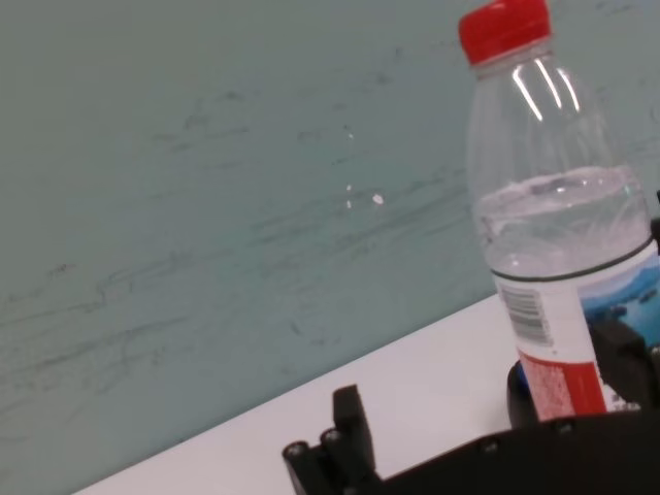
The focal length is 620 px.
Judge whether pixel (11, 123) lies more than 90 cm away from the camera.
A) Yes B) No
B
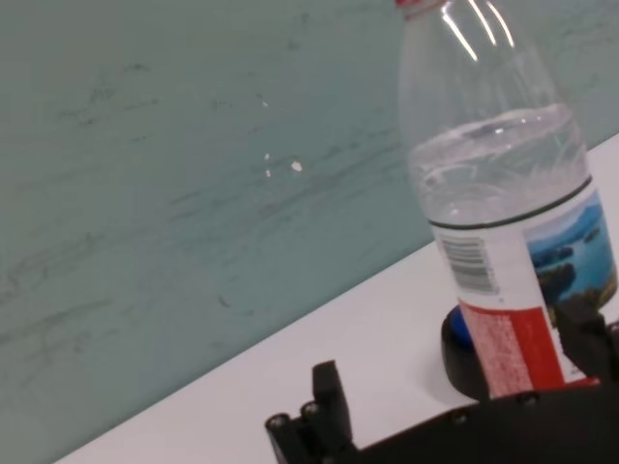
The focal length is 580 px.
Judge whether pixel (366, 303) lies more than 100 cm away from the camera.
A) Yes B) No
B
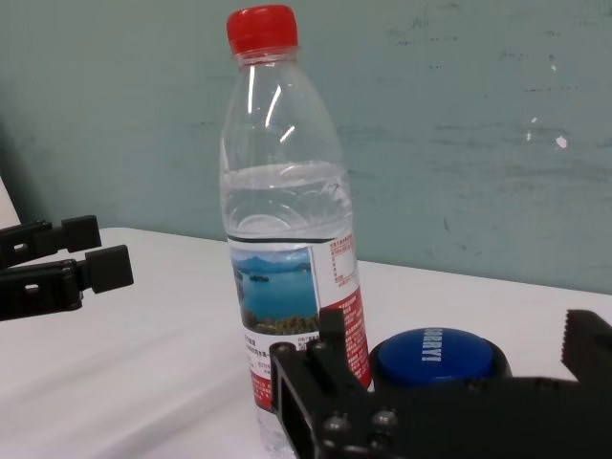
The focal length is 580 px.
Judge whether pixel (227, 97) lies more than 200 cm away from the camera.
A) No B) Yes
A
